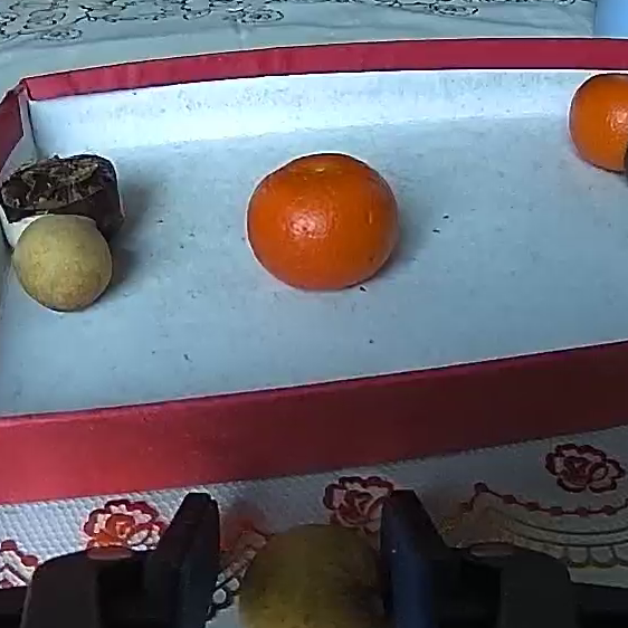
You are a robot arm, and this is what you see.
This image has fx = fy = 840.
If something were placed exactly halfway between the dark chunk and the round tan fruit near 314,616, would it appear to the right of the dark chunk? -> yes
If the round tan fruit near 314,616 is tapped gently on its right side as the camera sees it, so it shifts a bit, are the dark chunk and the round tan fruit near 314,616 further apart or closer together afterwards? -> closer together
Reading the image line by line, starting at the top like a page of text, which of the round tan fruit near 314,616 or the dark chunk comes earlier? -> the dark chunk
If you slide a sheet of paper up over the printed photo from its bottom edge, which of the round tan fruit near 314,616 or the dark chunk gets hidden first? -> the round tan fruit
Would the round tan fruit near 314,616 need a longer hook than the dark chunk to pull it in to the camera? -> no
